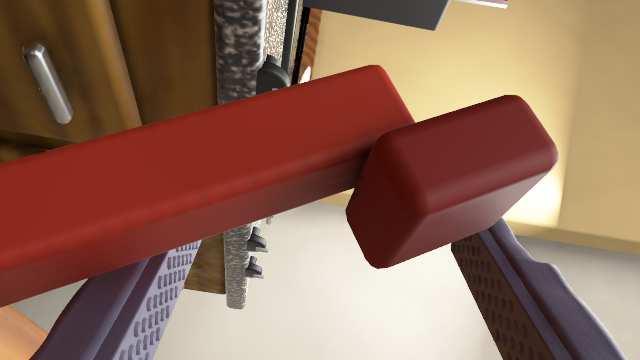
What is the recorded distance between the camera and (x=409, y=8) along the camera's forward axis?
102.1 centimetres

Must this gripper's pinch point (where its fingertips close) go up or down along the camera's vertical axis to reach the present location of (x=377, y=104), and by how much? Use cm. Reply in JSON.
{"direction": "up", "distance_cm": 2.8}

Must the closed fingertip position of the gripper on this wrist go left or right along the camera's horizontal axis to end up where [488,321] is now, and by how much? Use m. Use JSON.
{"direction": "right", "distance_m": 0.038}

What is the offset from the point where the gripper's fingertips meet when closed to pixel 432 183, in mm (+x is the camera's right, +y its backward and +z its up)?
(17, 71, 12)

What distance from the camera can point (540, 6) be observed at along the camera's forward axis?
73.46 inches

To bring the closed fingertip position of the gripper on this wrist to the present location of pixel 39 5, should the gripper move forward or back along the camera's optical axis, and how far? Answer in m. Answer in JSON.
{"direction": "forward", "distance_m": 0.241}

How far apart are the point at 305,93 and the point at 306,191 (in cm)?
2.0

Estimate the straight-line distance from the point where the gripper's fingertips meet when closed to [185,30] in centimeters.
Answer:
33.3

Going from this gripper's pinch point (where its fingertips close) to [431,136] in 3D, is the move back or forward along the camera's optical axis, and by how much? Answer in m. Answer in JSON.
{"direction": "back", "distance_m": 0.067}

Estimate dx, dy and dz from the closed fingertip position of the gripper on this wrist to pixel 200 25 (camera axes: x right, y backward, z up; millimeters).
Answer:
(-98, -276, 136)

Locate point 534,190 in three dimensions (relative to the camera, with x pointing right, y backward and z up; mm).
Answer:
(590, -1523, -29)

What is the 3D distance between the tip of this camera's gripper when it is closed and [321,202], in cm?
133.8

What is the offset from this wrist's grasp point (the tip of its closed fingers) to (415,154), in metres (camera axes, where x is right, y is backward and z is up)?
(0.015, 0.069, 0.017)

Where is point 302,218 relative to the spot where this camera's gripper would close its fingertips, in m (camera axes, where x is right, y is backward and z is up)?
(-0.053, -1.417, -0.098)

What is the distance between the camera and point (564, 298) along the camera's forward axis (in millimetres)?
116

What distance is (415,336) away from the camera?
1.474 m

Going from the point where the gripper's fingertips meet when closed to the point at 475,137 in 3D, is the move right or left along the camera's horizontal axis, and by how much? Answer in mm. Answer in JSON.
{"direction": "right", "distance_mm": 26}

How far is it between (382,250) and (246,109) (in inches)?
1.56

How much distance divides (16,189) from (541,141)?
0.309ft

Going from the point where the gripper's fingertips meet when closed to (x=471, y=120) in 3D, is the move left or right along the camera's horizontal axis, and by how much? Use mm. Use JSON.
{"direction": "right", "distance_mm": 26}
